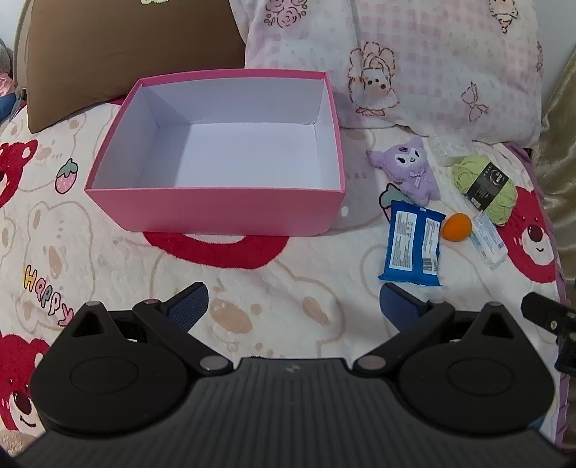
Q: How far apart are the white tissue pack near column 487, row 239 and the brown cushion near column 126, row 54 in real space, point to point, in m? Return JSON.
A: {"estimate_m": 0.714}
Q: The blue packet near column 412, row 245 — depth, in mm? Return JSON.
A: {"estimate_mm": 330}
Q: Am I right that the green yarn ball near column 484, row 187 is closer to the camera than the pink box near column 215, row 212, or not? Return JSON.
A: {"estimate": false}
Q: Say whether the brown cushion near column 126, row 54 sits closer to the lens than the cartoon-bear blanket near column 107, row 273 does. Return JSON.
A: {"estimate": false}
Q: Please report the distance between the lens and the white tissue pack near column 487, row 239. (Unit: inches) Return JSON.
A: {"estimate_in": 13.1}
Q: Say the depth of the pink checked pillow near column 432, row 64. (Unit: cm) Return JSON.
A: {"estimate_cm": 35.3}
